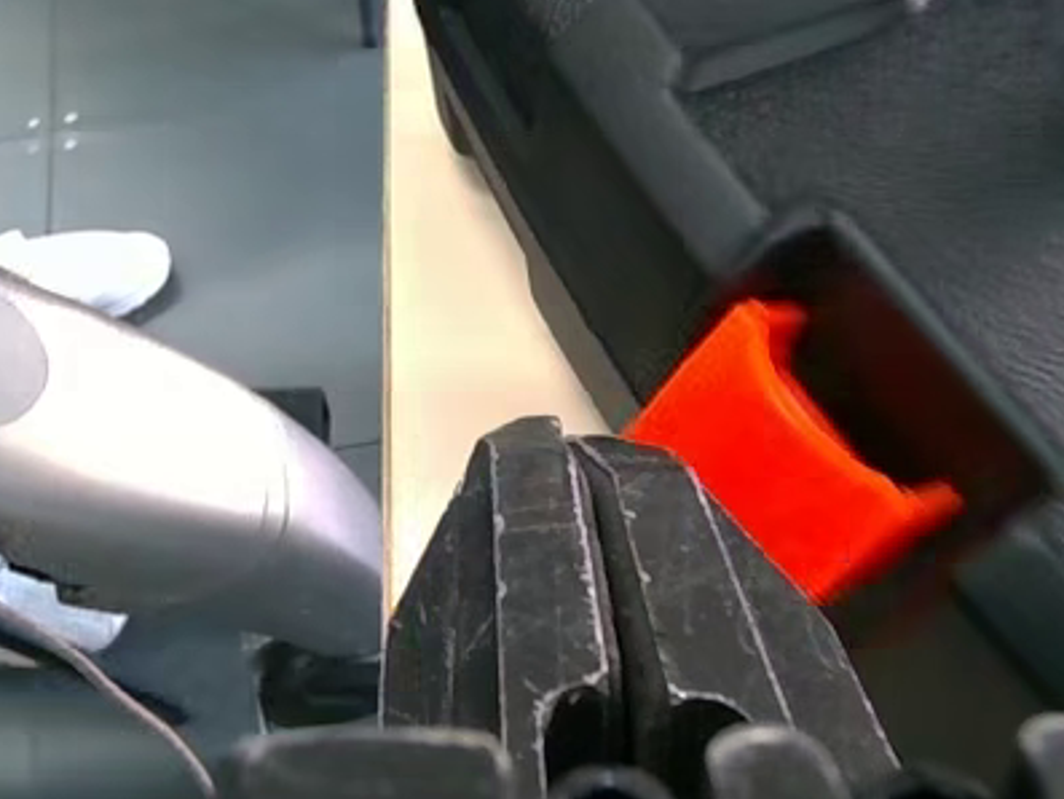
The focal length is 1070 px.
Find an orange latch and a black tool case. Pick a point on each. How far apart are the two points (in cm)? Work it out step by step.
Orange latch: pixel (730, 414), depth ~ 11.8 cm
Black tool case: pixel (770, 44), depth ~ 12.9 cm
Gap across the image ~ 4.6 cm
Depth gap = 12.9 - 11.8 = 1.1 cm
Straight-line distance = sqrt(gap across the image**2 + depth gap**2) = sqrt(4.6**2 + 1.1**2) = 4.7 cm
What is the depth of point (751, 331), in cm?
11.5
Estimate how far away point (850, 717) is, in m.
0.061
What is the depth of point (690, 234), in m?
0.121
